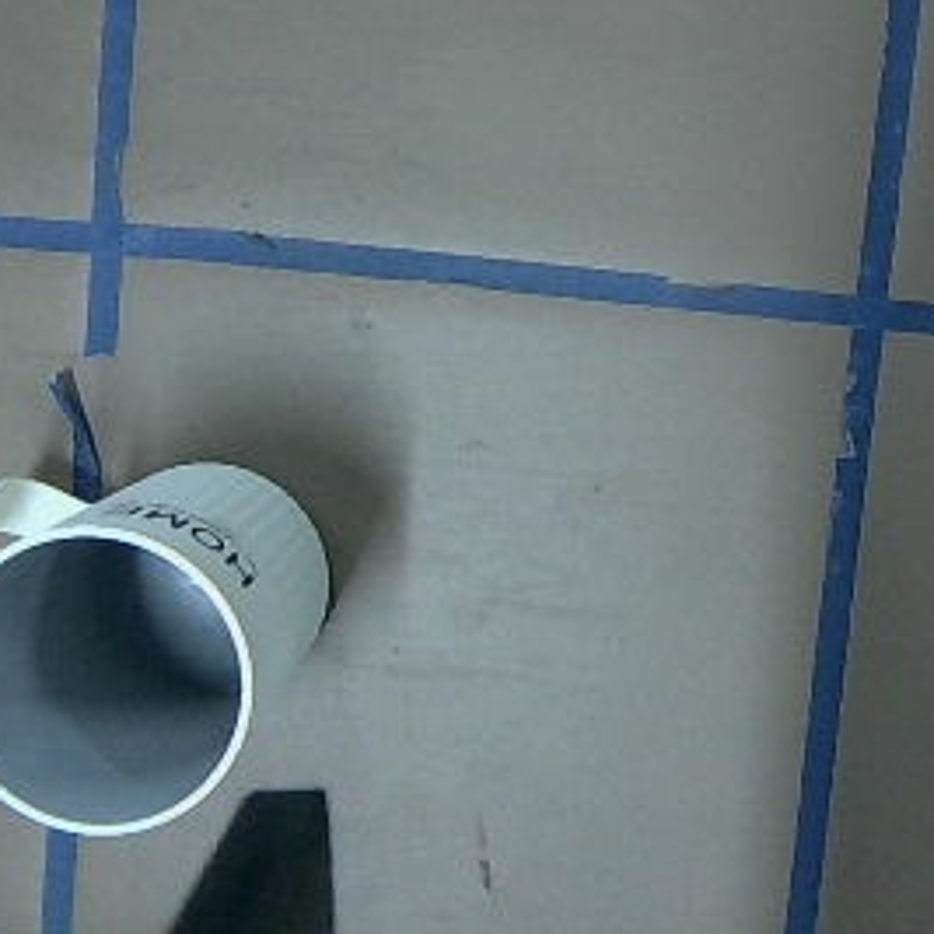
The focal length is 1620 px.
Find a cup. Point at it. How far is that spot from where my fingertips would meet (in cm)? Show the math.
Where the fingertips would meet: pixel (814, 833), depth ~ 16.0 cm
Cup: pixel (113, 631), depth ~ 51.2 cm
Ahead = object depth - fingertip depth = 51.2 - 16.0 = 35.2 cm
Right of the fingertips ~ -19.4 cm
Down from the fingertips ~ 6.2 cm
Straight-line distance = sqrt(ahead**2 + right**2 + down**2) = sqrt(35.2**2 + (-19.4)**2 + 6.2**2) = 40.7 cm
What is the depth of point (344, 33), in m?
0.504
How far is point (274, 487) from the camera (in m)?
0.511
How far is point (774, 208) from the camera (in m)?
0.505
